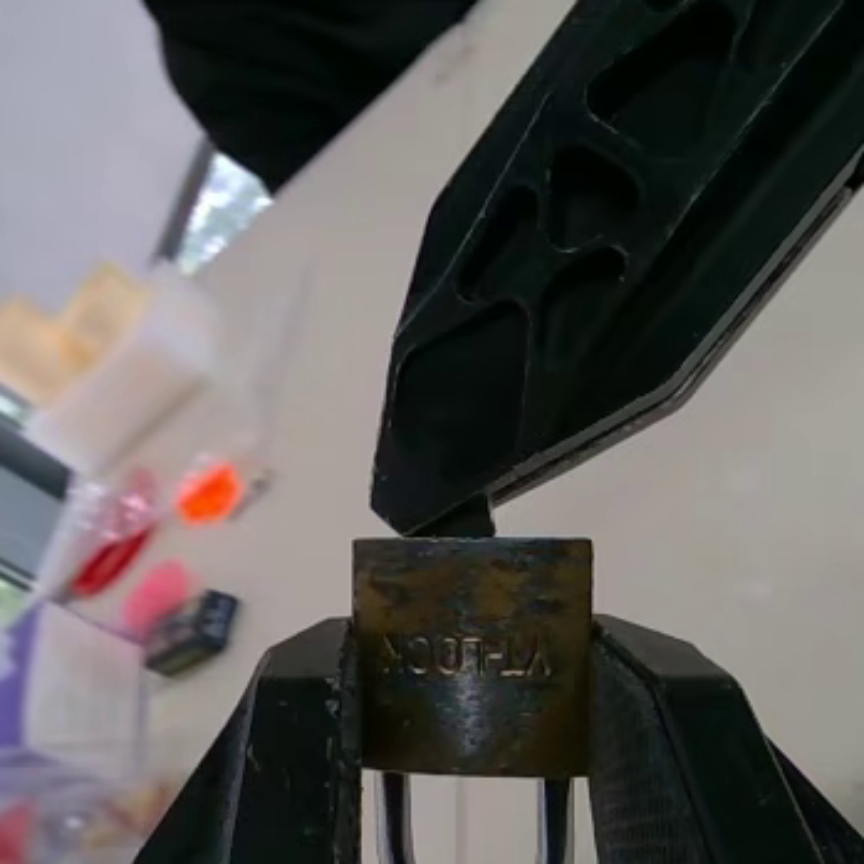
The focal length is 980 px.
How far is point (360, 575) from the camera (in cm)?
9.6
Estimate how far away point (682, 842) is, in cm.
6.5
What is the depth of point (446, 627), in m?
0.094
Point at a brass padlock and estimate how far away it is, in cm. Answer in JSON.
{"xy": [474, 657], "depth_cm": 9.3}
